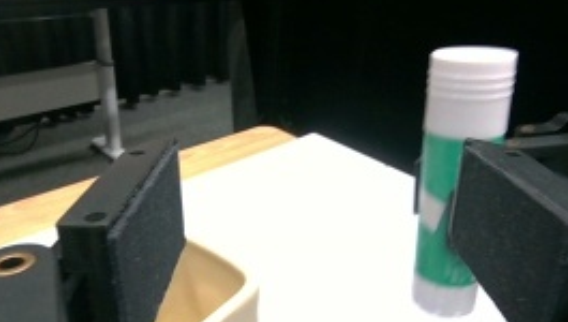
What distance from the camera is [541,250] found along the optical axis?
79mm

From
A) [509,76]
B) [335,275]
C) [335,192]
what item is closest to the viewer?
[509,76]

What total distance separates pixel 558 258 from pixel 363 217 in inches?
16.79

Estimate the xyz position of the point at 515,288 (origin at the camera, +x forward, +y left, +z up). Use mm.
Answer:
(86, -44, -24)

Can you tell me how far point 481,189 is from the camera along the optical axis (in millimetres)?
101

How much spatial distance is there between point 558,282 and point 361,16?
4.250 ft

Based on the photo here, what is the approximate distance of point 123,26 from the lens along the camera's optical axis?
7.469 ft

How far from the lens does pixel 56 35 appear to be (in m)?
2.056

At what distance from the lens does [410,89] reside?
47.36 inches

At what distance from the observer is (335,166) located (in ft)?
1.974

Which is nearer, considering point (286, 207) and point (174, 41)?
point (286, 207)

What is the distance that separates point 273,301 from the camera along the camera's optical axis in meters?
0.375

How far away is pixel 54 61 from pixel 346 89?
1407 millimetres

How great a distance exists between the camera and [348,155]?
2.086ft

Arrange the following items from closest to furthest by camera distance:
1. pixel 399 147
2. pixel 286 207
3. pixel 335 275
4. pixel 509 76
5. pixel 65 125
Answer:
pixel 509 76, pixel 335 275, pixel 286 207, pixel 399 147, pixel 65 125

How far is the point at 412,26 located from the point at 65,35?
158.3 centimetres

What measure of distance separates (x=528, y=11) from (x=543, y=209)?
3.441 feet

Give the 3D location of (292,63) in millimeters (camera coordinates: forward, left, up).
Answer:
(1488, -27, 304)

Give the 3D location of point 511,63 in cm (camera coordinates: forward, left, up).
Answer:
(14.5, -7.0, 3.0)

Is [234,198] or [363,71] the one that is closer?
[234,198]

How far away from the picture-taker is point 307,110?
1.511 metres

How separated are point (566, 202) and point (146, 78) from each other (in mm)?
2543

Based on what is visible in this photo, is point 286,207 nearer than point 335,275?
No
